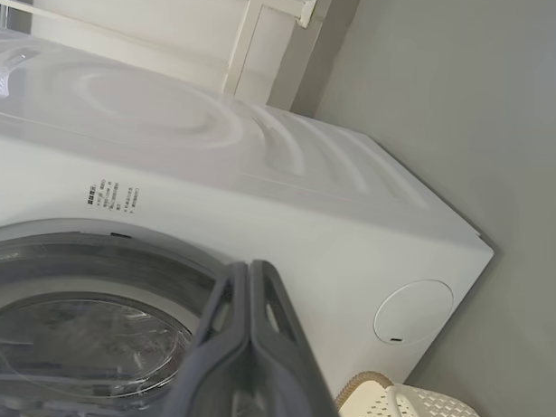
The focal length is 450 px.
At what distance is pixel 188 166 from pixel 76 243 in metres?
0.131

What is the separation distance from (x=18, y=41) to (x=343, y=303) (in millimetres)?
580

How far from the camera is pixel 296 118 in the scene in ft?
2.478

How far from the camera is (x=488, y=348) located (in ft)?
1.797

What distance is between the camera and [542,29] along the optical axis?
560 mm

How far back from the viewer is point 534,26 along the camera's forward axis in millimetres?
570

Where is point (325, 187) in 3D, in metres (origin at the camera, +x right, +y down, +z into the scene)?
(0.053, -0.025, 0.527)

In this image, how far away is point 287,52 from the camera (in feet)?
3.721

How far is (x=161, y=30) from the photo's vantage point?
41.66 inches

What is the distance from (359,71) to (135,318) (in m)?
0.724

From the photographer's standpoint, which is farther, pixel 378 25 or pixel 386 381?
pixel 378 25

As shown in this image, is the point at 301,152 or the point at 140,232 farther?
the point at 301,152

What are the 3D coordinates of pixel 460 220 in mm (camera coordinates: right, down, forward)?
(229, 14, 587)

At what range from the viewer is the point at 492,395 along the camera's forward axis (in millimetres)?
528

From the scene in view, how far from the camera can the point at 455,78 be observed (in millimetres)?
690

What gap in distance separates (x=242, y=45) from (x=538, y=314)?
84.5cm

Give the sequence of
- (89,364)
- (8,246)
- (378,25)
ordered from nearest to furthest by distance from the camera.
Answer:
(8,246)
(89,364)
(378,25)

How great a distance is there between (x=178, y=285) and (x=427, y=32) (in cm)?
62.4

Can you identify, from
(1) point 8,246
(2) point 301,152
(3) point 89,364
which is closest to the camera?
(1) point 8,246

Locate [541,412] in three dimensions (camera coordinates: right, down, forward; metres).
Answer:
(0.264, 0.205, 0.472)

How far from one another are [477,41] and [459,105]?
0.094m

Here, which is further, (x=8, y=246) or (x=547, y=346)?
(x=547, y=346)

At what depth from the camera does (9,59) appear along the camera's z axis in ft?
1.759
